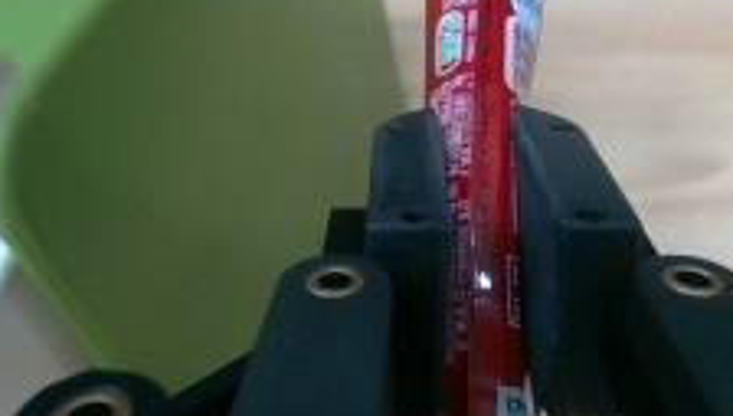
Verify: pixel (230, 86) has smaller depth from the camera than pixel (698, 375). Answer: no
Give the depth of pixel (544, 273) relative to the camera. Use a full sentence. Answer: From the viewpoint of this photo, pixel (544, 273) is 7.8 centimetres away.
Tell which is farther away: pixel (715, 126) or pixel (207, 250). Use a full sentence. Answer: Between pixel (715, 126) and pixel (207, 250), the object deeper in the scene is pixel (715, 126).
